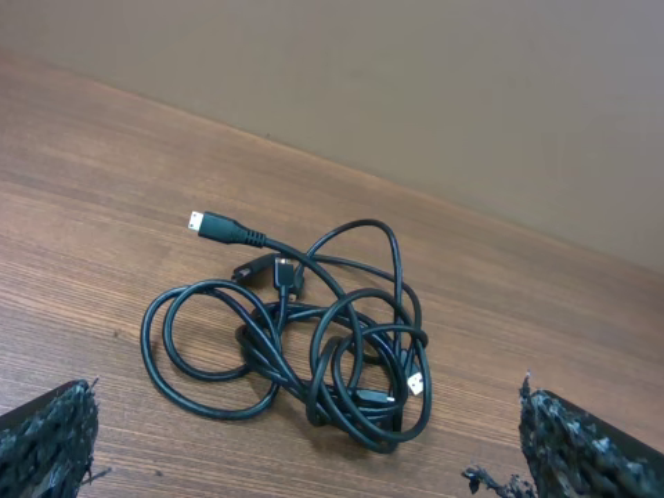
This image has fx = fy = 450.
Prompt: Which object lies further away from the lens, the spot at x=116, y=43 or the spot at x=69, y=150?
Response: Probably the spot at x=116, y=43.

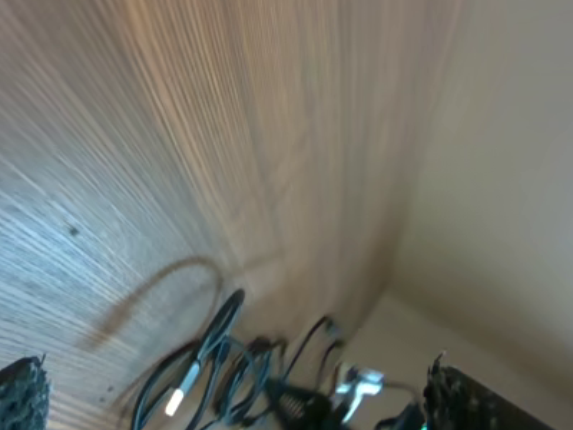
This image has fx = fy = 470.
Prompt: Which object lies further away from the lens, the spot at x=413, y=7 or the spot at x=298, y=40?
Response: Probably the spot at x=413, y=7.

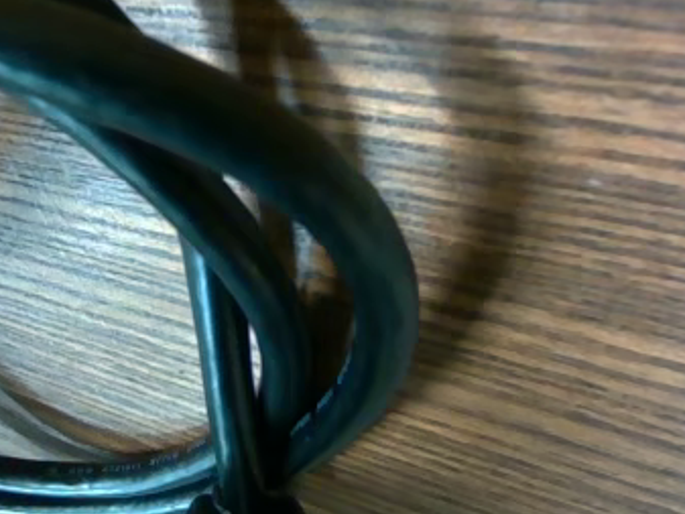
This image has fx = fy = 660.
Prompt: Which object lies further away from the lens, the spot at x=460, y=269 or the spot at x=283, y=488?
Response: Probably the spot at x=283, y=488.

